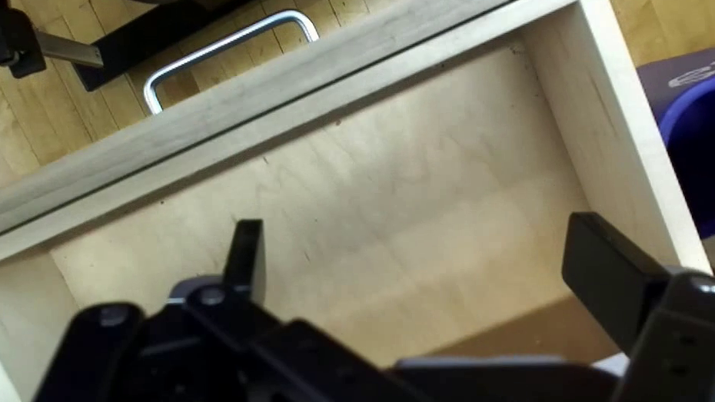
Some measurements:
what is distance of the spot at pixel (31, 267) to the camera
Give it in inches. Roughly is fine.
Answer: 14
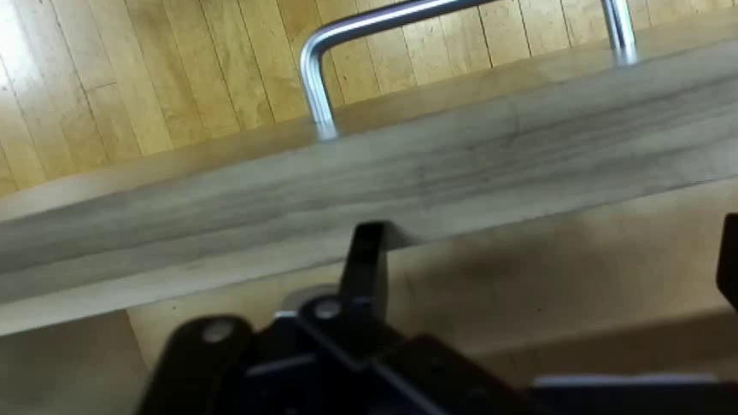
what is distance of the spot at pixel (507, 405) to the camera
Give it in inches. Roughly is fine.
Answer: 3
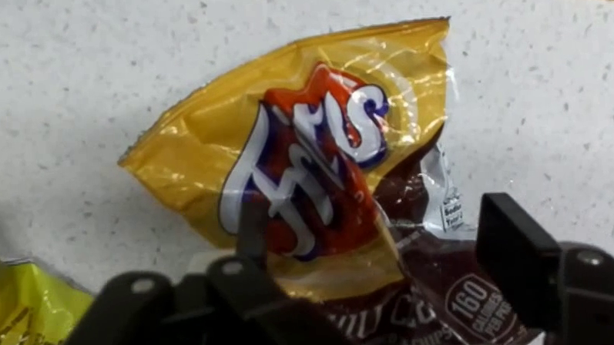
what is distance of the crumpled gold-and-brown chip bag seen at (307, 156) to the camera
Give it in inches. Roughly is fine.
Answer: 7
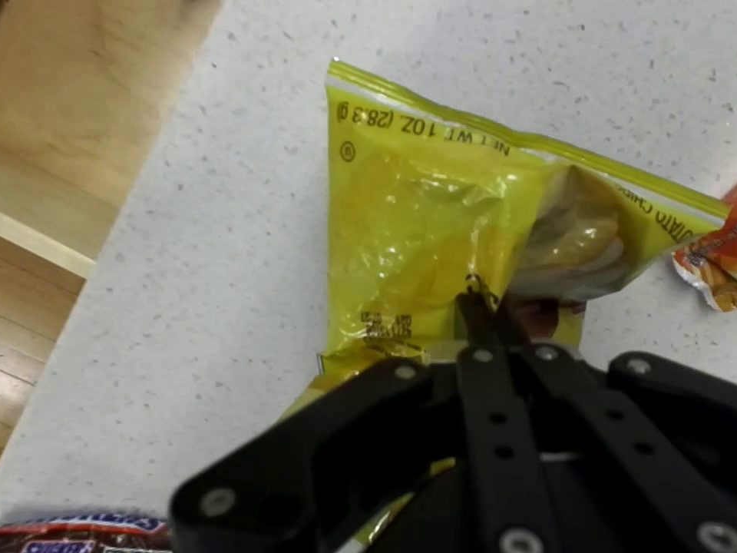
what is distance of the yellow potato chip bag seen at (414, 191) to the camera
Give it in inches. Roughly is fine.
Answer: 6
